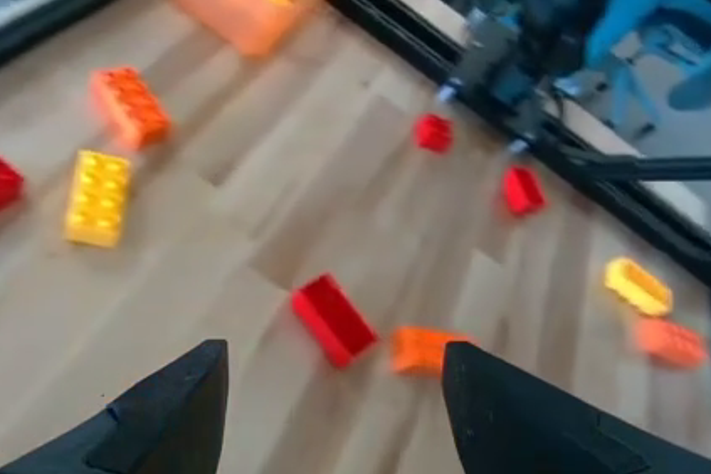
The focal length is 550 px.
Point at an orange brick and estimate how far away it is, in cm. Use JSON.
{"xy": [417, 342], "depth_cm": 41.5}
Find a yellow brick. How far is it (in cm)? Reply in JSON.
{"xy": [103, 170], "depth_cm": 37.6}
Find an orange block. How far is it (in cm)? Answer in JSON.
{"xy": [130, 106], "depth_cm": 41.5}
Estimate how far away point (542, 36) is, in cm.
57.5
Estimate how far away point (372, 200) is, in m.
0.501
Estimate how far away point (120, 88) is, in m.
0.418
